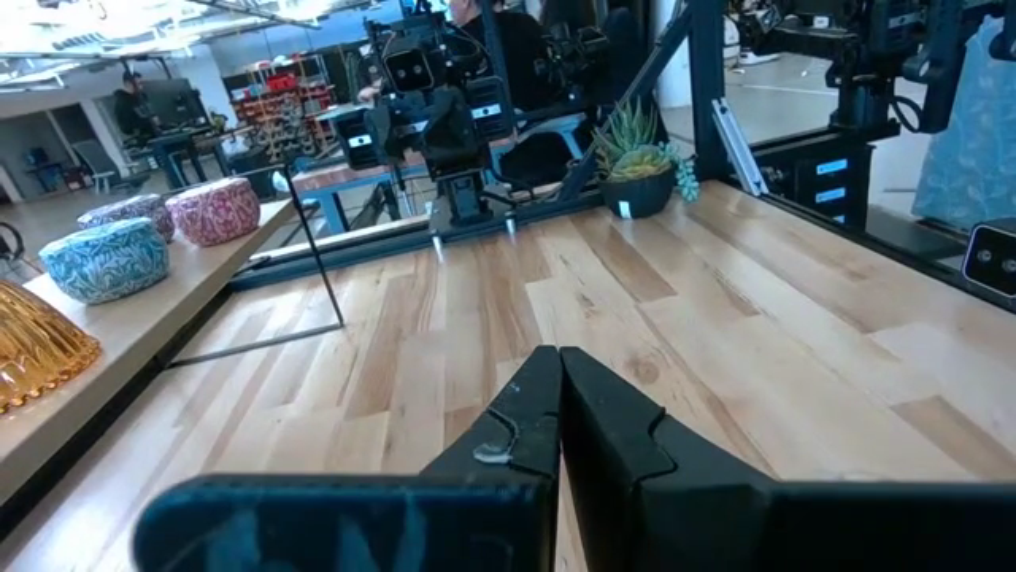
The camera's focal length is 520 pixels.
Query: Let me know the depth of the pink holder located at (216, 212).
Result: Maybe 15.3 in.
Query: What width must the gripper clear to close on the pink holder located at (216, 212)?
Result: About 2.3 in.
